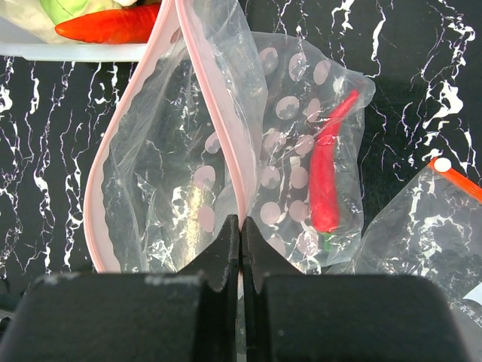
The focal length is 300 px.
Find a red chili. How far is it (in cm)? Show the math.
Position in the image: (324, 197)
Opposite edges: (318, 231), (338, 106)
Size in the image = √((338 − 318)² + (231 − 106)²) = 127 px
True size ≈ 15.1 cm
Distance = focal length × true size ÷ size in the image = 300 × 15.1 ÷ 127 = 35.7 cm
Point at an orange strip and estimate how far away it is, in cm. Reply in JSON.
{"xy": [461, 181], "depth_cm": 33.2}
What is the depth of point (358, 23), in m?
0.352
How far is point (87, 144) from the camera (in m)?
0.416
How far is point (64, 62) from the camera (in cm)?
42.2
